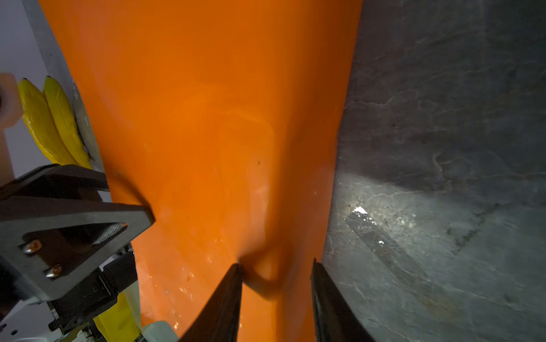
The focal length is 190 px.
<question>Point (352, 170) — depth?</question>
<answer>12.8 cm.</answer>
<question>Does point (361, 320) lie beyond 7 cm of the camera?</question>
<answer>Yes.</answer>
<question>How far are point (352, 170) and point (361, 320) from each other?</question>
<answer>12.5 cm.</answer>
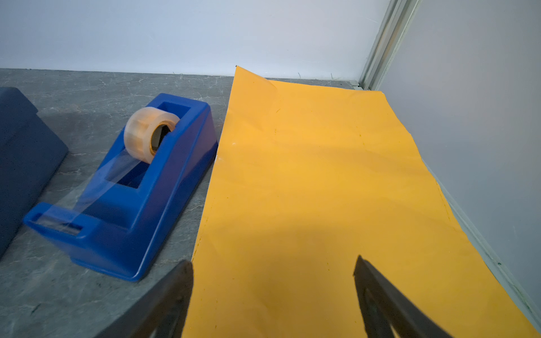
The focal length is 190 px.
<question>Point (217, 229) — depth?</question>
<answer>17.9 cm.</answer>
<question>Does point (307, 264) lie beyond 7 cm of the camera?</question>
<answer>Yes.</answer>
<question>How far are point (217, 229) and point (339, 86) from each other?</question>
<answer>35.5 cm.</answer>
